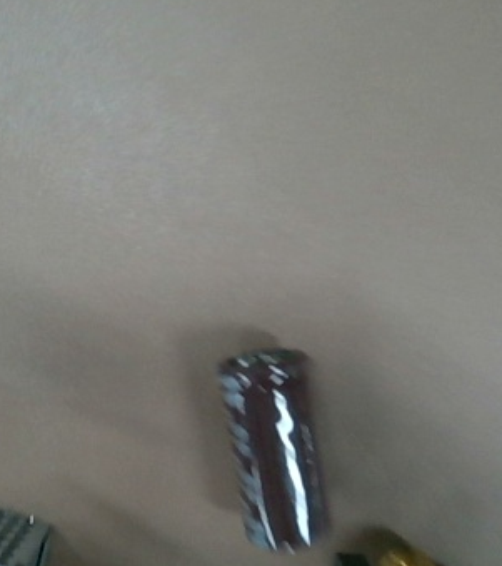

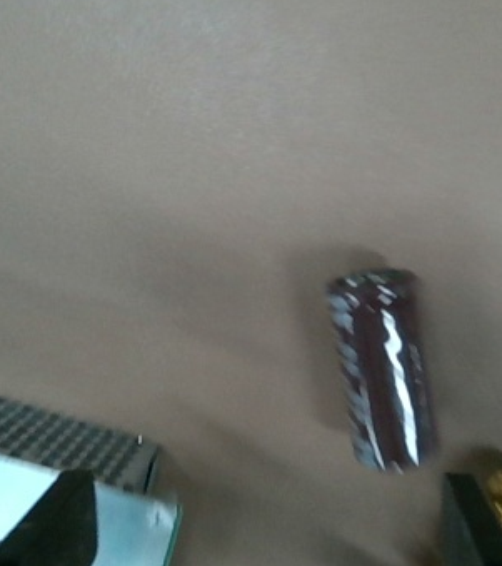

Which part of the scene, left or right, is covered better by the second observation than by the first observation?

left

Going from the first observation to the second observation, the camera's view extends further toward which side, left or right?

left

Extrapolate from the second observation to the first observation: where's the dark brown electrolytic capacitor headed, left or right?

left

